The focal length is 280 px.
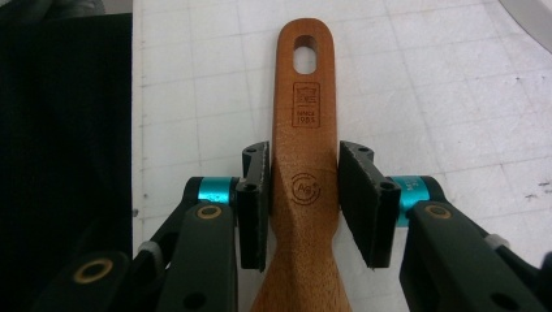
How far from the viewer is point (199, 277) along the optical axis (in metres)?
0.048

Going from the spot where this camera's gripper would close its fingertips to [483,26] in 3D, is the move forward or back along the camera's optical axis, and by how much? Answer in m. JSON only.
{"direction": "forward", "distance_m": 0.019}

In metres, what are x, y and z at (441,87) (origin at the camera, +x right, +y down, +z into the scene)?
(0.072, -0.029, 0.122)

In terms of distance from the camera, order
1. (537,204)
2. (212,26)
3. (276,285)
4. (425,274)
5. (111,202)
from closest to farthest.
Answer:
1. (425,274)
2. (276,285)
3. (537,204)
4. (212,26)
5. (111,202)

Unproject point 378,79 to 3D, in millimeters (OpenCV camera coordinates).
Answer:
(45, -33, 123)

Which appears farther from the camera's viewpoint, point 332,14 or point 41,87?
point 41,87

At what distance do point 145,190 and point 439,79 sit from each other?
0.132m

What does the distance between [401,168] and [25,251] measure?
225 millimetres

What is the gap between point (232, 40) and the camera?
0.431ft

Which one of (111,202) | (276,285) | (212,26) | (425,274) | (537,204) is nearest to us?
(425,274)

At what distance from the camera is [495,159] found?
11.2cm

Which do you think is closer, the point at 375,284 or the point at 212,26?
the point at 375,284

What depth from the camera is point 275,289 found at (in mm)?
81

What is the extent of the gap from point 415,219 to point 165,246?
58 mm

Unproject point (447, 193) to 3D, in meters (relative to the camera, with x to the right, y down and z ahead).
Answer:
(0.066, 0.014, 0.108)

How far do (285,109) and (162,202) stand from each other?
0.196ft

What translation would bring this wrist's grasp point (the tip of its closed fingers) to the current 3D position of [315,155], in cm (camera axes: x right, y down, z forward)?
(0.4, -0.7, -1.8)

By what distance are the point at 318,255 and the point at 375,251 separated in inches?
0.71

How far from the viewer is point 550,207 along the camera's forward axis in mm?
106

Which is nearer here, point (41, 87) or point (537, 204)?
point (537, 204)

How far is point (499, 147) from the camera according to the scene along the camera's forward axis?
0.113 m

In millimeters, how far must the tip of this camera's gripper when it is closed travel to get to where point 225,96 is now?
45

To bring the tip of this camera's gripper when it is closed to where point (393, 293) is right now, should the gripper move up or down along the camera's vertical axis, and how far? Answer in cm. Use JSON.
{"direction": "down", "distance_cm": 4.2}

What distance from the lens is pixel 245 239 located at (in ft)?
0.241

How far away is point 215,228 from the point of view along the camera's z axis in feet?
0.199

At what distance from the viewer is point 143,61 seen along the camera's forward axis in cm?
12.9

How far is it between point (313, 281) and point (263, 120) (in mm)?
66
